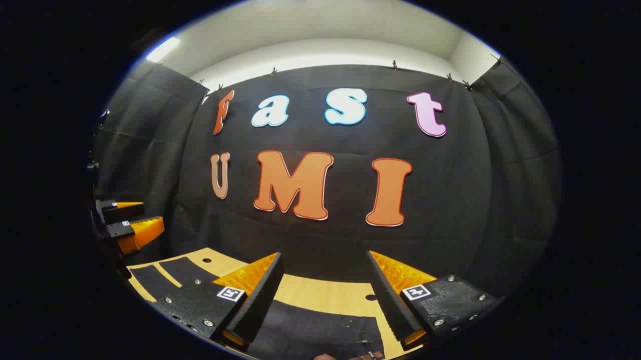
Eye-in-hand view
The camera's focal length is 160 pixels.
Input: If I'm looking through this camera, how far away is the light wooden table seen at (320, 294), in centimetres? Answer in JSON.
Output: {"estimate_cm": 52.2}
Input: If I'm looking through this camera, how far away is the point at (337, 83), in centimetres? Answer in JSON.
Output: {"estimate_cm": 60.9}
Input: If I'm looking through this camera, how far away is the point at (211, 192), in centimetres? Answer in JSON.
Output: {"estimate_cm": 75.0}
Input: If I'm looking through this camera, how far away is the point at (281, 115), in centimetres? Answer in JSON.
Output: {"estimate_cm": 65.9}
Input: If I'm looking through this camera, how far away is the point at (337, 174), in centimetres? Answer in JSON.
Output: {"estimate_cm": 59.4}
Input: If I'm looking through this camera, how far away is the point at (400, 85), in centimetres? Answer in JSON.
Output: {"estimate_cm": 55.0}
